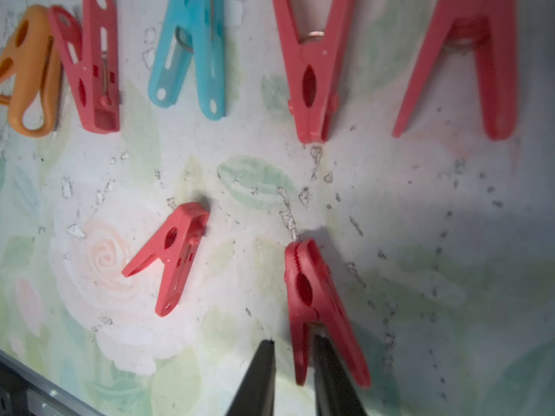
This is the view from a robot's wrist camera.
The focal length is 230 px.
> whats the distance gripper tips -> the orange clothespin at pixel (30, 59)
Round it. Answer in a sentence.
That's about 0.17 m.
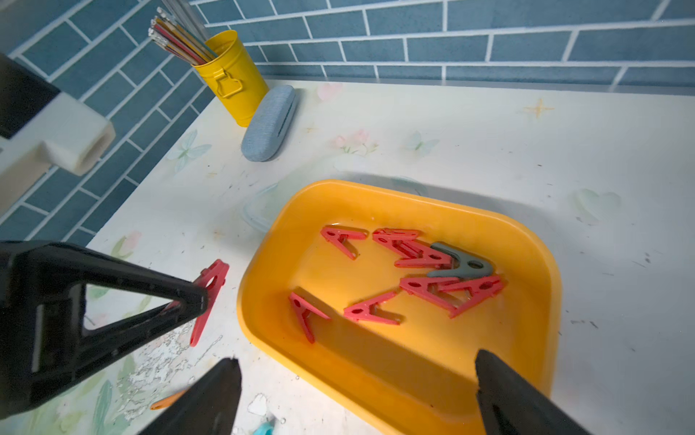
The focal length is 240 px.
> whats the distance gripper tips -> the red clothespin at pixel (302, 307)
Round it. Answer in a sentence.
That's about 0.18 m.
